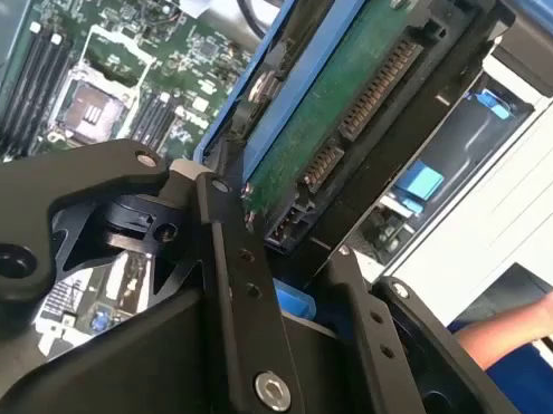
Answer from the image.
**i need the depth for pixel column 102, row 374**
6.3 centimeters

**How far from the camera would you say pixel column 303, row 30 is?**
15.8 centimeters

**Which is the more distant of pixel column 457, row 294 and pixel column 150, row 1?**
pixel column 457, row 294

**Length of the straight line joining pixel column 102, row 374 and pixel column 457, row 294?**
72.7 centimeters

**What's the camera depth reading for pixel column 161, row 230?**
10.7 centimeters

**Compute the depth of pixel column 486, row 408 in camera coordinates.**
9.2 centimeters

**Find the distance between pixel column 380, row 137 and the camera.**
10.5 centimeters

